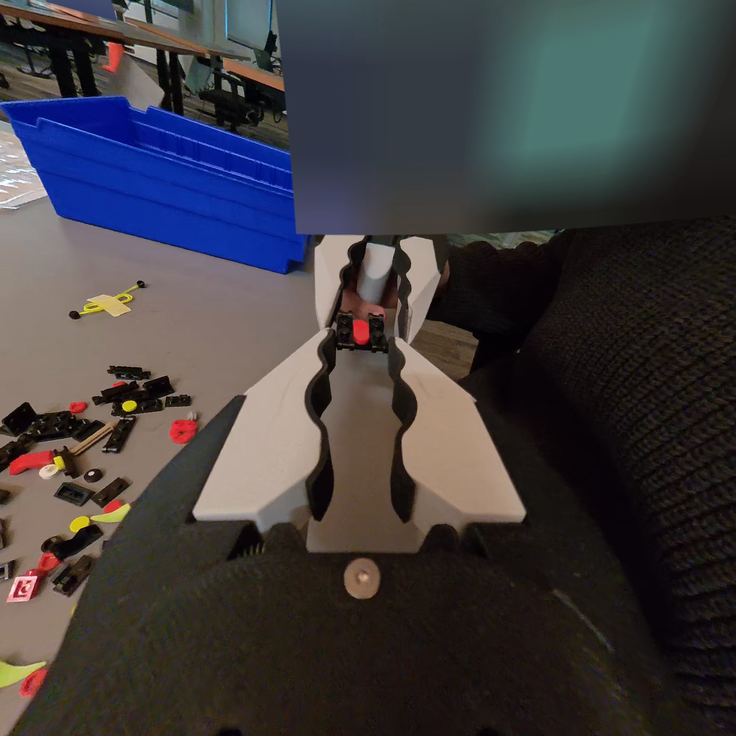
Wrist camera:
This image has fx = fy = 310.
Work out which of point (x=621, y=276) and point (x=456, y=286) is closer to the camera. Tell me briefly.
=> For point (x=621, y=276) versus point (x=456, y=286), closer to the camera is point (x=621, y=276).
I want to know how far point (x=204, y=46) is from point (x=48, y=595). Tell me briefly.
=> The direct distance between point (x=204, y=46) and point (x=48, y=595) works out to 443.7 cm.
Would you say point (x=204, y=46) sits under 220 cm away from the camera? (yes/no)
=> No
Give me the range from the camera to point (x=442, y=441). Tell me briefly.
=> The distance between the lens and point (x=442, y=441) is 8.0 cm.
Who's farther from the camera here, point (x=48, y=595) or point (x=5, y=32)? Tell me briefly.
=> Checking point (x=48, y=595) against point (x=5, y=32), the farther from the camera turns out to be point (x=5, y=32).
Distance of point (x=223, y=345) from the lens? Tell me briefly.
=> The camera sees point (x=223, y=345) at a depth of 29.2 cm.
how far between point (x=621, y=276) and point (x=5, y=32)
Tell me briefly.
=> The distance of point (x=621, y=276) from point (x=5, y=32) is about 283.7 cm.
